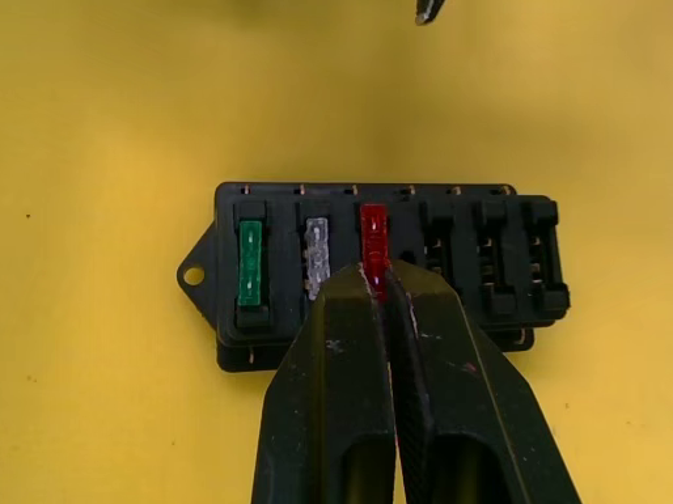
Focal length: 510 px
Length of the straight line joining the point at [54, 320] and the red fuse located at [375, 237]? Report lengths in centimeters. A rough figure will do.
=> 8 centimeters
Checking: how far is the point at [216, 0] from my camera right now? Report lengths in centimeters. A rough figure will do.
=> 15 centimeters
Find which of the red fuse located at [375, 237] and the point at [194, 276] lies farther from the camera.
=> the point at [194, 276]
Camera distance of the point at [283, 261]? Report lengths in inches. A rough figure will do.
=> 5 inches
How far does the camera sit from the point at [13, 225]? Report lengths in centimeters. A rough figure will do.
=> 12 centimeters
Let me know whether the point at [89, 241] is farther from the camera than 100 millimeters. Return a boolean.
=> true
